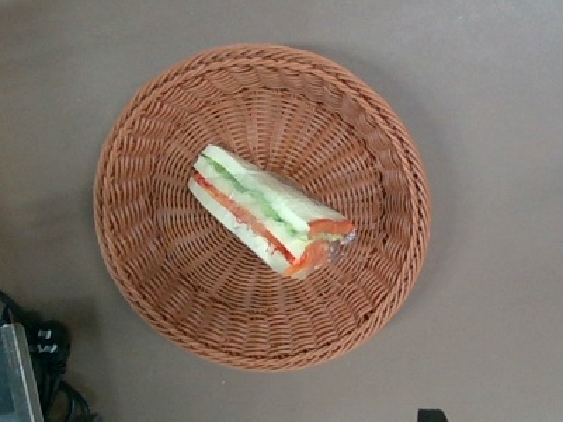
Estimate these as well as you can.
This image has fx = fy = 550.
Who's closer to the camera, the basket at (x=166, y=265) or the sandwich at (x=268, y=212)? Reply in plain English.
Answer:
That's the sandwich.
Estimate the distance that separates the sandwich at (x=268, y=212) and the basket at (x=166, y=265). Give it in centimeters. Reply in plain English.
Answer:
Around 16.1 centimetres.
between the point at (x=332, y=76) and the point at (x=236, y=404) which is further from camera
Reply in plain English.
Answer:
Looks like the point at (x=236, y=404).
